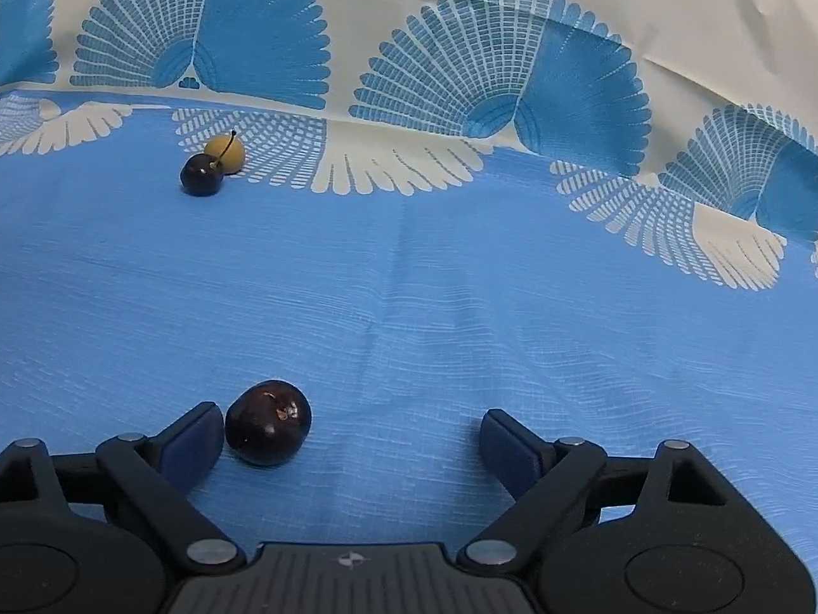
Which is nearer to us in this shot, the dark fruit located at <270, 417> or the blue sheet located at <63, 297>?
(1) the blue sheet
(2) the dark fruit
(2)
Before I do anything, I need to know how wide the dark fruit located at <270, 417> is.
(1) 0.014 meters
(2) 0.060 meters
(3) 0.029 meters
(3)
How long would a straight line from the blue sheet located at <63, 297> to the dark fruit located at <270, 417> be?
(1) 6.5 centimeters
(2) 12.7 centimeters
(2)
